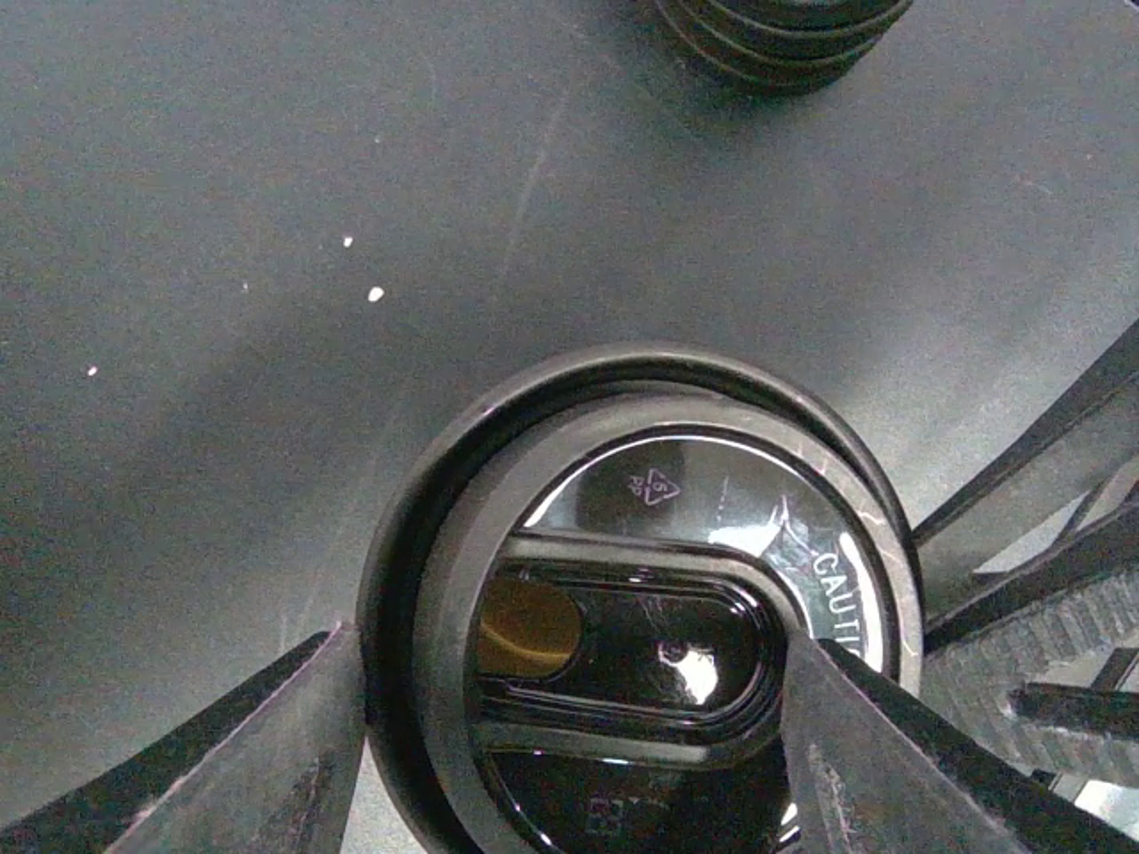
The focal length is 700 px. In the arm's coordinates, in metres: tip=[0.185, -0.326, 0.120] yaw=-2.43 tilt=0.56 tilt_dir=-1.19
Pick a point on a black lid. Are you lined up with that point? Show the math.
Black lid: at (659, 605)
Going straight down, the gripper lands at: (575, 672)
Offset right in the picture ≈ 0.011 m
Offset up in the picture ≈ 0.010 m
Picture right, in the arm's axes = (cos(yaw), sin(yaw)) = (cos(-2.43), sin(-2.43)) = (-0.757, -0.653)
Picture up, in the arm's axes = (-sin(yaw), cos(yaw)) = (0.653, -0.757)
Move = offset right × picture right + offset up × picture up = 0.011 × (-0.757, -0.653) + 0.010 × (0.653, -0.757) = (-0.002, -0.015) m
Target = tip + move = (0.185, -0.326) + (-0.002, -0.015) = (0.183, -0.341) m
Length of the move = √((-0.002)² + (-0.015)²) = 0.015 m
Lined up (within 0.02 m)? 0.015 < 0.02, so yes
